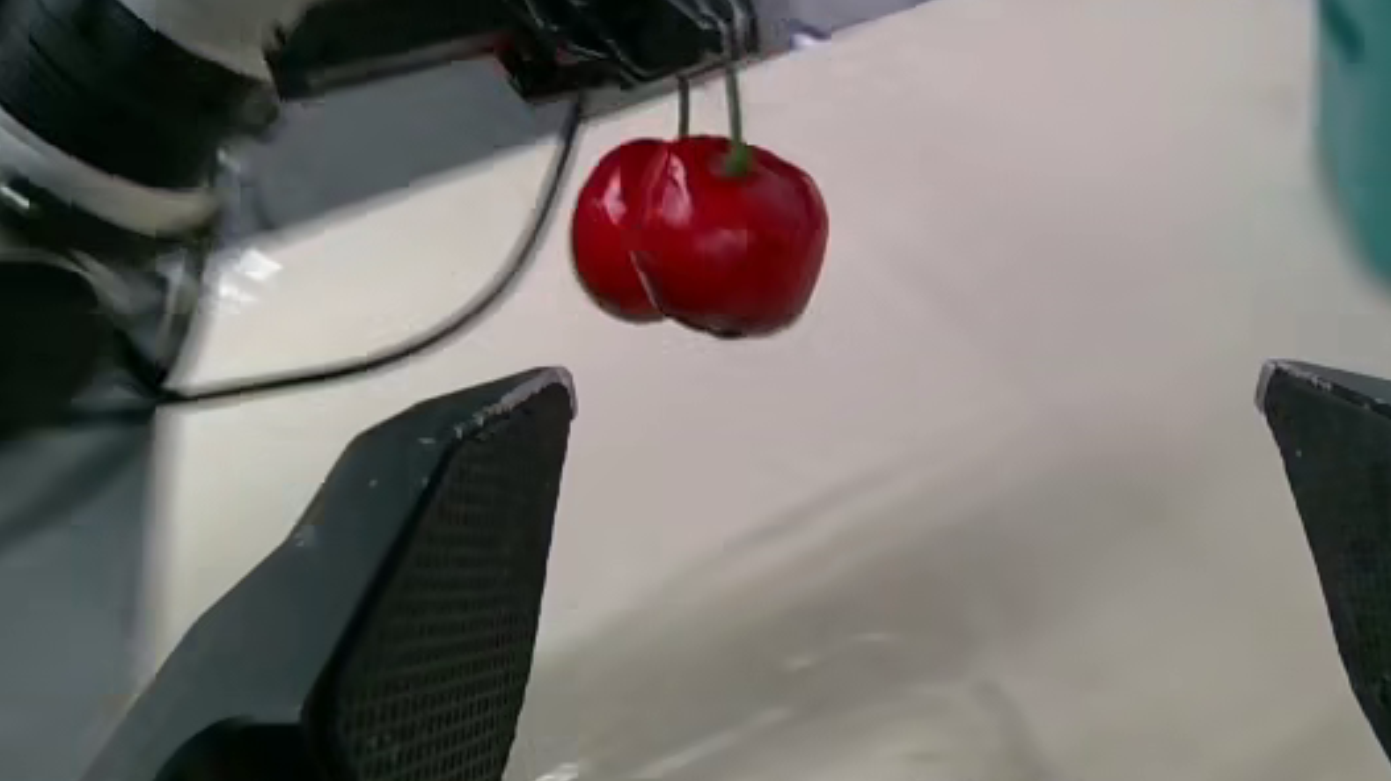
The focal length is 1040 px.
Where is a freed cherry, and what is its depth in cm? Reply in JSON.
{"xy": [729, 228], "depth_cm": 15.8}
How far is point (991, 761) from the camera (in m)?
0.32
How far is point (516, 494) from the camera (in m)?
0.08
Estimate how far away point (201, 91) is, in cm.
25.1
